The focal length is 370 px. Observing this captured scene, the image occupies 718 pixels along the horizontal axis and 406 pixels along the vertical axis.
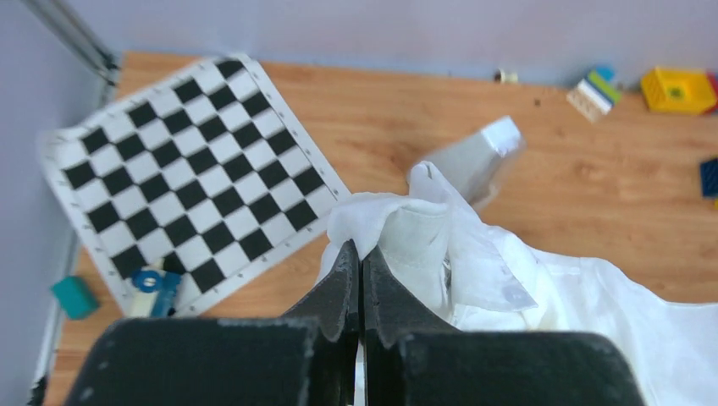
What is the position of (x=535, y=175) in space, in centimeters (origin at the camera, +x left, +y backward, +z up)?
(-27.1, -58.1, 4.9)

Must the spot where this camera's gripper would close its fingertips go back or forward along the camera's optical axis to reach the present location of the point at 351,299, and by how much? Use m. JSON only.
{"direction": "back", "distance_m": 0.061}

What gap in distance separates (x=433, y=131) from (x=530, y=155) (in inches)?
6.44

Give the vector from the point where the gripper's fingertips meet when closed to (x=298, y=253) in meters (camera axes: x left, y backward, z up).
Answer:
(0.092, -0.362, -0.048)

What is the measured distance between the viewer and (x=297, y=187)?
536 millimetres

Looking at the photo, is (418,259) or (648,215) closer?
(418,259)

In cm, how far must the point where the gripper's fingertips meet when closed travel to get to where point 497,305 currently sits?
8.6

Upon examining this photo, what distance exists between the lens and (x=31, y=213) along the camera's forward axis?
465 millimetres

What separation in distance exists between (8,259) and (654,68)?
980mm

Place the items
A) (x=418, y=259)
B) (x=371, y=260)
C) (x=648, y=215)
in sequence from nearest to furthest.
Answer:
(x=371, y=260) → (x=418, y=259) → (x=648, y=215)

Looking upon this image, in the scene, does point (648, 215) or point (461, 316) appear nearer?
point (461, 316)

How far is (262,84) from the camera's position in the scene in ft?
1.875

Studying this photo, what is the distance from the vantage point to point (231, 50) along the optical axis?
56.6 cm

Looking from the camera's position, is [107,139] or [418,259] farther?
[107,139]

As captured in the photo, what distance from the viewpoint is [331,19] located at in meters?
0.502

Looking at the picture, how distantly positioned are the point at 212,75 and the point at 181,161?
0.484ft

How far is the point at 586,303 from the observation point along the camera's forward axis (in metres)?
0.279

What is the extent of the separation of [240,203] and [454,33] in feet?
1.294

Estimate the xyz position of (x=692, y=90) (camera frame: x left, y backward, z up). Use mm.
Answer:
(-555, -615, 197)

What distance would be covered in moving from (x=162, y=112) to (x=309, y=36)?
0.248 m

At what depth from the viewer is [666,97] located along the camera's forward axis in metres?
0.605

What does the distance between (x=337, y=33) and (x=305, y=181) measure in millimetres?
221

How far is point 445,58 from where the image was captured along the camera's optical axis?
23.03 inches

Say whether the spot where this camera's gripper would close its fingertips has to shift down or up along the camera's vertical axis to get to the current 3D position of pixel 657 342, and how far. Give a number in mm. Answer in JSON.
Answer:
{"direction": "down", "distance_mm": 87}

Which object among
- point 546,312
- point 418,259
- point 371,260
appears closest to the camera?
point 371,260

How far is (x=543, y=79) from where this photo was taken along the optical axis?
638 millimetres

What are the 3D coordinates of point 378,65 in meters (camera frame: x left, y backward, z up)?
(-0.020, -0.599, 0.231)
